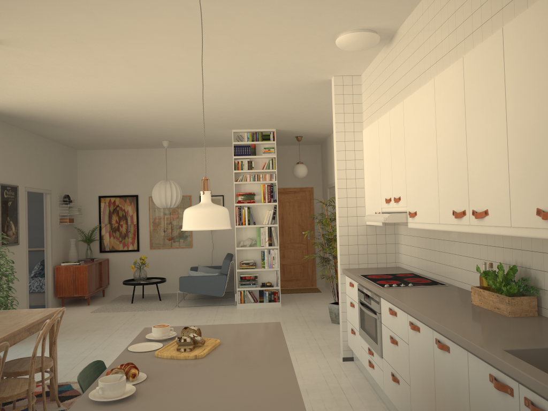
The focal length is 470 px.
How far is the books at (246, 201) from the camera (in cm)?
782.8
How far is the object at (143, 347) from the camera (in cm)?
233.6
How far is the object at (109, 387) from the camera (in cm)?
169.8
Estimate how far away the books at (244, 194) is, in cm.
785.3
